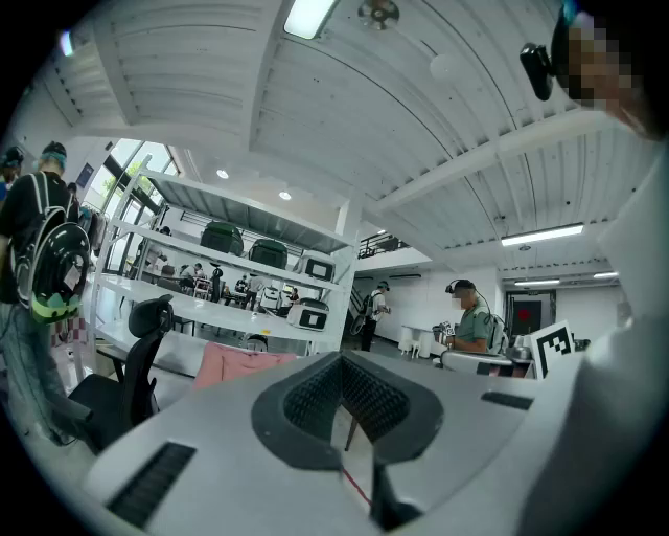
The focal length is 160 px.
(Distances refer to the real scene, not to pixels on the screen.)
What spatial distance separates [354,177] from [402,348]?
4.353 metres

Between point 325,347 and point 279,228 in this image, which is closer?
point 279,228

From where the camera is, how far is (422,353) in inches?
136.24

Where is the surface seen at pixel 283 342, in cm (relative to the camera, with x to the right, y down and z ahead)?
(-122.9, 164.7, 330.9)

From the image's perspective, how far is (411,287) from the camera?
15.186 ft

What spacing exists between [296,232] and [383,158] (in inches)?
51.02

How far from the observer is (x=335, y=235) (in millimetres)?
1330

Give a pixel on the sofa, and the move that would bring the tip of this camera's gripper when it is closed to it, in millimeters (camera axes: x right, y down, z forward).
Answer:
[235,363], offset (-670, 552, 722)

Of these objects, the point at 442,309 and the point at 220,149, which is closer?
the point at 220,149

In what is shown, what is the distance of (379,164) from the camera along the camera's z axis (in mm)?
1640

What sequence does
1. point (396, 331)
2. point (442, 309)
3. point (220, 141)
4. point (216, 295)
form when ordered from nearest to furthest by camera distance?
point (220, 141), point (216, 295), point (442, 309), point (396, 331)

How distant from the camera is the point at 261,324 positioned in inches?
43.22

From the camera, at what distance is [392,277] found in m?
5.285

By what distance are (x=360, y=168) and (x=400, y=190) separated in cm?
60.2

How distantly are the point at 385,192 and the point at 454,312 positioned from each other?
133.20 inches

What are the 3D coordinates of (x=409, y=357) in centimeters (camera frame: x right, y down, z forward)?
(176.4, 215.1, 342.6)

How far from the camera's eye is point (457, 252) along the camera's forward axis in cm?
289.9

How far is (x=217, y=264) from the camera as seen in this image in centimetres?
138.3
